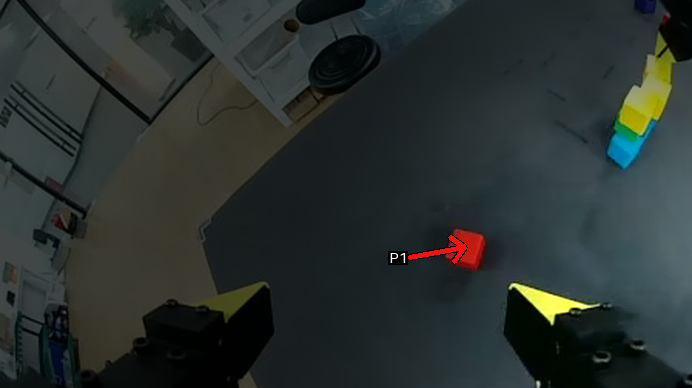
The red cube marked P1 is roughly 3.8cm across.
